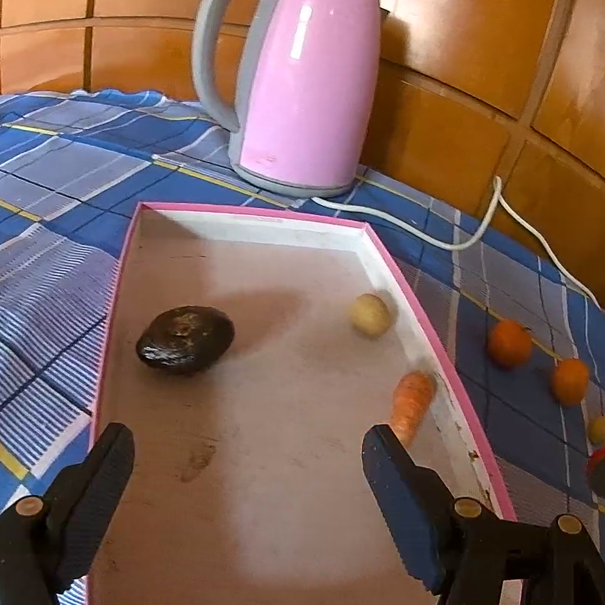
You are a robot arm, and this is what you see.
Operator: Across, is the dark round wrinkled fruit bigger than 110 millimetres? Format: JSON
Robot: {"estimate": false}
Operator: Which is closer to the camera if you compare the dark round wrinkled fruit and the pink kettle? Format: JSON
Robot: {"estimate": "dark round wrinkled fruit"}
